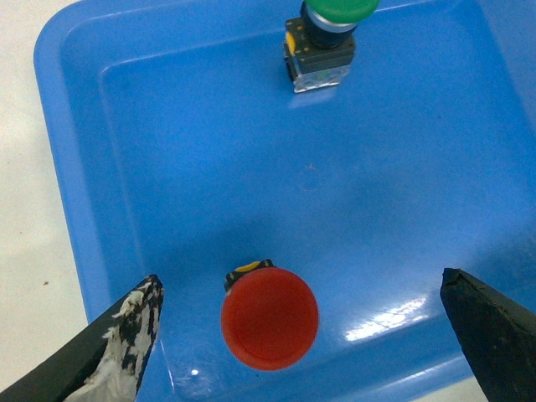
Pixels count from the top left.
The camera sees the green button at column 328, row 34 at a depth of 17.1cm.
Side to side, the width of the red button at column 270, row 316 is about 3.8cm.
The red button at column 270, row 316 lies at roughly 12.9cm from the camera.
